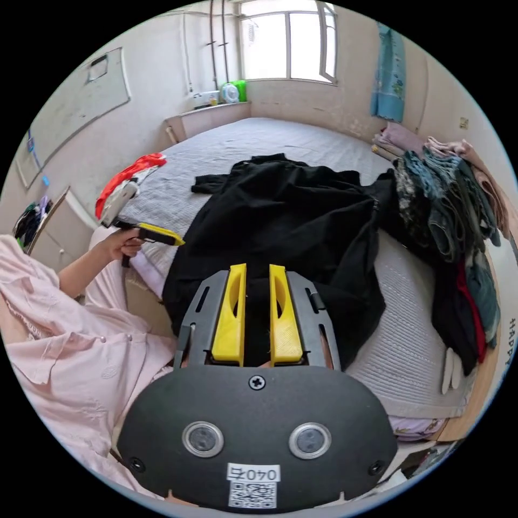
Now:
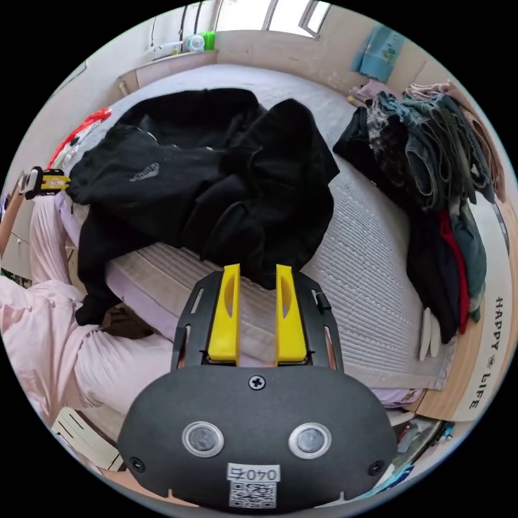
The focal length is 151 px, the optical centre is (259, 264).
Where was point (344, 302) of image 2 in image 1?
[382, 351]
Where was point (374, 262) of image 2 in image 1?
[405, 318]
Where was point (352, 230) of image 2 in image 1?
[388, 295]
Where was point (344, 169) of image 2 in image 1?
[381, 239]
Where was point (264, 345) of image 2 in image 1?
hidden
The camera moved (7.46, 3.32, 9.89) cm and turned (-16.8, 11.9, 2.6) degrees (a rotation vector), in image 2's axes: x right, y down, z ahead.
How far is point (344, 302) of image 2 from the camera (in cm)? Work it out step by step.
In image 1: (382, 351)
Lens distortion: too large to triangulate
Depth by eye ~ 21.0 cm
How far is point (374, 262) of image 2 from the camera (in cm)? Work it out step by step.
In image 1: (405, 318)
Lens distortion: too large to triangulate
Depth by eye ~ 23.9 cm
